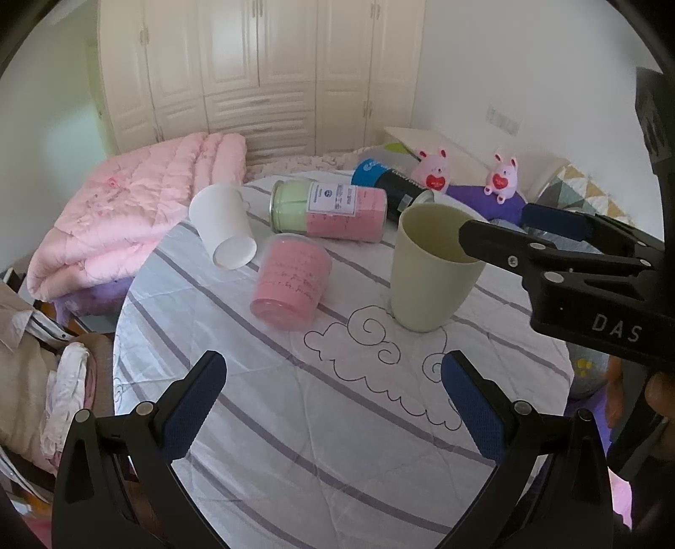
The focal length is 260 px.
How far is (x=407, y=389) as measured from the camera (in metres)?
0.197

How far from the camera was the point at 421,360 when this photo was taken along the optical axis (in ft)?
0.706

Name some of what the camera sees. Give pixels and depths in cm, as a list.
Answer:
- green-pink jar (329,211): 27.7 cm
- pink quilt (126,211): 62.4 cm
- pale green cup (430,270): 17.1 cm
- white paper cup (223,230): 24.8 cm
- pink jar (291,283): 20.6 cm
- round cloth-covered table (320,422): 17.7 cm

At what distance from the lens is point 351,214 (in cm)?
27.7

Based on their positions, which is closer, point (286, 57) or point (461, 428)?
point (461, 428)

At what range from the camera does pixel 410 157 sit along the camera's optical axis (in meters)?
1.138

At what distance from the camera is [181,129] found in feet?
4.637

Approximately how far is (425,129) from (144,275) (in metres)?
1.981

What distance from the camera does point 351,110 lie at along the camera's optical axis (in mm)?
1652

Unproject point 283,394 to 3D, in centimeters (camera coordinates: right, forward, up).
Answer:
(-3.8, 19.1, -9.3)

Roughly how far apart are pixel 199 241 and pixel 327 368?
0.231 metres

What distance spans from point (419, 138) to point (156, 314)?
161.8 cm

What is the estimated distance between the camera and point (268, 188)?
1.303ft

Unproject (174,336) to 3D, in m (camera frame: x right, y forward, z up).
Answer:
(-0.154, 0.217, -0.057)

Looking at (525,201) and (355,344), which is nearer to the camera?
(355,344)

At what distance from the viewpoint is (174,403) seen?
0.066 meters

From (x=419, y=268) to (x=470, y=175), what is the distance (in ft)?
3.855

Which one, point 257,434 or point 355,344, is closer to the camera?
point 257,434
